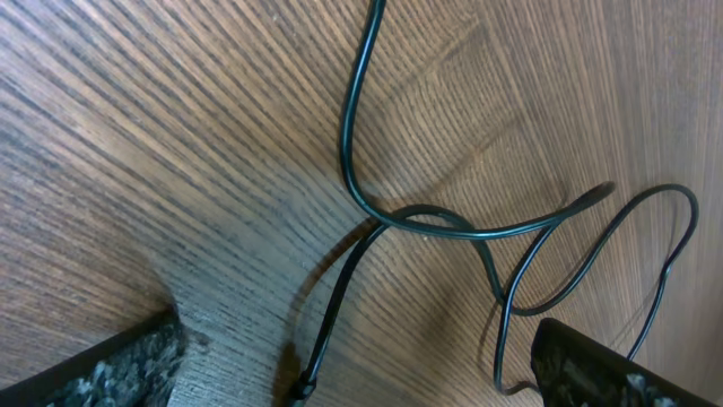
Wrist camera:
The distance from the camera to the surface at (585, 279) is 21 cm.
The distance from the camera to the surface at (600, 360) is 7 cm.
The distance from the camera to the surface at (598, 138) is 16 cm.
The distance from the camera to the surface at (373, 43) is 9 cm.
The distance from the camera to the surface at (109, 360) is 7 cm.
The distance from the camera to the surface at (356, 260) is 12 cm.
